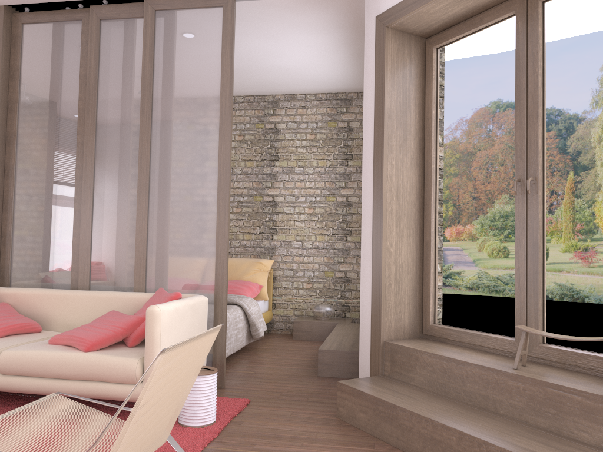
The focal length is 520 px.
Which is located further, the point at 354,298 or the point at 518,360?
the point at 354,298

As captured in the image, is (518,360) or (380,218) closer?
(518,360)

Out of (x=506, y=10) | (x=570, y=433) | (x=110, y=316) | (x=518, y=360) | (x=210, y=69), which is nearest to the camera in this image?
(x=570, y=433)

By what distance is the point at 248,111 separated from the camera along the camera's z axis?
23.6 feet

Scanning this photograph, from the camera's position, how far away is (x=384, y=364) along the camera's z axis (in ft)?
12.2

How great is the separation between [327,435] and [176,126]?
106 inches

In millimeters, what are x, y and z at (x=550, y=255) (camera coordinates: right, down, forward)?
(1447, 170, 3038)

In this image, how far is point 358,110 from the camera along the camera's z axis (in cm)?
694

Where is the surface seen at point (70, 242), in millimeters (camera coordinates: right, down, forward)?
(-2012, 146, 4557)

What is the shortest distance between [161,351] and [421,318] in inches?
99.5

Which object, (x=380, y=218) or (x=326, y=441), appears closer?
(x=326, y=441)

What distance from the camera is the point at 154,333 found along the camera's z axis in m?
3.17

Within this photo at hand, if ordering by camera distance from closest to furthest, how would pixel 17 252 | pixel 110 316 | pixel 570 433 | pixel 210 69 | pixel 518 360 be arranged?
1. pixel 570 433
2. pixel 518 360
3. pixel 110 316
4. pixel 210 69
5. pixel 17 252

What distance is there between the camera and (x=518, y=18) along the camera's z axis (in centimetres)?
327

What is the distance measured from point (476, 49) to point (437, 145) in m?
0.70

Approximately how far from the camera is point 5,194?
4682 mm

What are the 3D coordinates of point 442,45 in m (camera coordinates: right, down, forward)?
(1.04, -1.33, 3.85)

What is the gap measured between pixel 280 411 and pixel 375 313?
0.95m

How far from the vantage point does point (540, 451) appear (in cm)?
232

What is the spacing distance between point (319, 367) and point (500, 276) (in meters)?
1.95

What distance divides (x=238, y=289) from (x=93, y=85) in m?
2.94

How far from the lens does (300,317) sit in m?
6.81

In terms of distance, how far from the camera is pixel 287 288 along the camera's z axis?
22.9 feet
